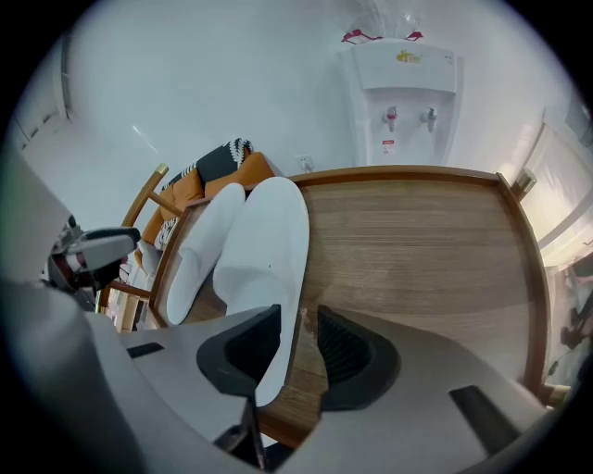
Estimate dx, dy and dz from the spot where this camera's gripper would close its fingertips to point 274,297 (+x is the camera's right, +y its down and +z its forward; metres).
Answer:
(-0.015, 0.002, 0.015)

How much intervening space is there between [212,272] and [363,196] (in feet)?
0.77

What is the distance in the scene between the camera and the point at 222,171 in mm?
802

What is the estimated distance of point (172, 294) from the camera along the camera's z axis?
7.64 inches

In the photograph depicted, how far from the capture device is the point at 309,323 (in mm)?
117

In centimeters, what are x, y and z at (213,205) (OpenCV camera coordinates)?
(-14.3, -5.4, 21.1)

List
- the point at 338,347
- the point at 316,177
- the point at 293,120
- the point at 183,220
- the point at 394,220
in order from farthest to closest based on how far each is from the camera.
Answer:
the point at 293,120 → the point at 183,220 → the point at 316,177 → the point at 394,220 → the point at 338,347

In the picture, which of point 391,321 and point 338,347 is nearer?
point 338,347

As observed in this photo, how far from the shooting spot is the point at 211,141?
0.71 m

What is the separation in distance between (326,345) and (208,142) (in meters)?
1.13

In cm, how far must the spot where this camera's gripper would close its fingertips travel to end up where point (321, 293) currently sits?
3.5

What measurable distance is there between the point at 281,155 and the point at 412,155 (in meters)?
0.65

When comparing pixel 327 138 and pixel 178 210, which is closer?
pixel 178 210

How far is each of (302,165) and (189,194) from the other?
0.88 m

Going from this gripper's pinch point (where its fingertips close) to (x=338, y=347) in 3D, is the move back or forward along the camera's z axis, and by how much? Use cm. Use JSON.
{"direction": "back", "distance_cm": 3.4}

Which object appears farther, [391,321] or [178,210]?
[178,210]

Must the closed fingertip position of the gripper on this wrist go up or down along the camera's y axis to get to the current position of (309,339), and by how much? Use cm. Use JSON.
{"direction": "down", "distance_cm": 4.0}

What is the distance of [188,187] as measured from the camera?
0.89 m

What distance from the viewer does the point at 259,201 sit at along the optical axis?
0.16 meters

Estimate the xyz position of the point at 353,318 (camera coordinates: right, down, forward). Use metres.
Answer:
(0.047, 0.069, 0.106)

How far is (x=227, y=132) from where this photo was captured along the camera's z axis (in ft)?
2.14

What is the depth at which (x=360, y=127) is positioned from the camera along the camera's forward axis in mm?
294

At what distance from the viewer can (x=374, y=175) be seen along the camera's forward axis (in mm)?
148

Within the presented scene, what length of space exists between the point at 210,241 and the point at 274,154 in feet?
2.42

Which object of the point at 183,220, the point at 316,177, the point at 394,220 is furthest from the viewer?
the point at 183,220

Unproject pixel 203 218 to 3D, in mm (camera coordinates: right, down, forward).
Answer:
(-156, -32, 203)

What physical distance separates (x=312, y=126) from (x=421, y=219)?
668mm
